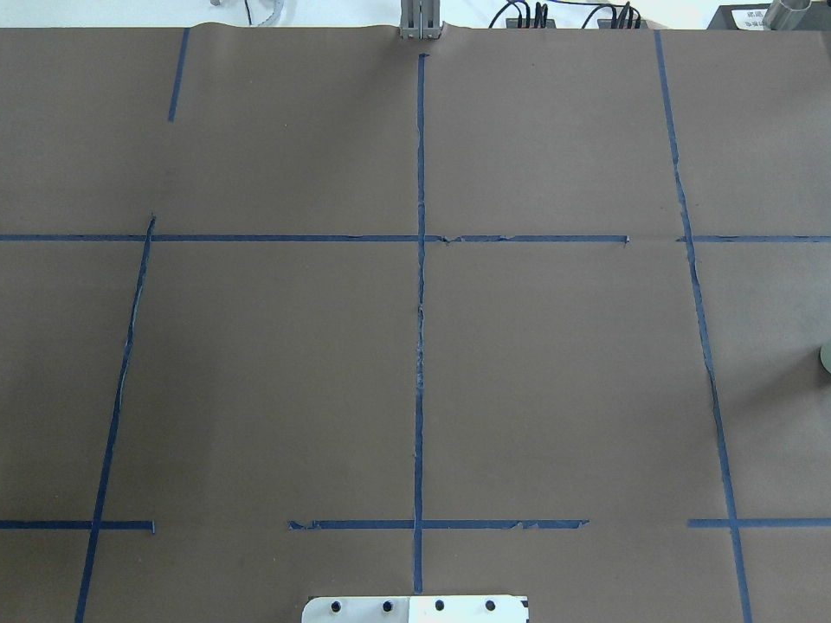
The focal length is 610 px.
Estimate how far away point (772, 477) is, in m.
0.786
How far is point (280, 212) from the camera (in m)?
0.913
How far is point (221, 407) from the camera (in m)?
0.803
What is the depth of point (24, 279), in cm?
86.5
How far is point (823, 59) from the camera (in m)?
1.024
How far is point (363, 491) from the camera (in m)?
0.767
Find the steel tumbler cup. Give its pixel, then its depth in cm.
(779, 16), 107.7 cm
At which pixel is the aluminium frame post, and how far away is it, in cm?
(419, 19), 99.2 cm
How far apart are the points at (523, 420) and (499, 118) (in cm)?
48.7
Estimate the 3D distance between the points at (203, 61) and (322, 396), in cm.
60.6
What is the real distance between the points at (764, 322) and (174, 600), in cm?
85.3
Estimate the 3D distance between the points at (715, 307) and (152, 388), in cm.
78.8
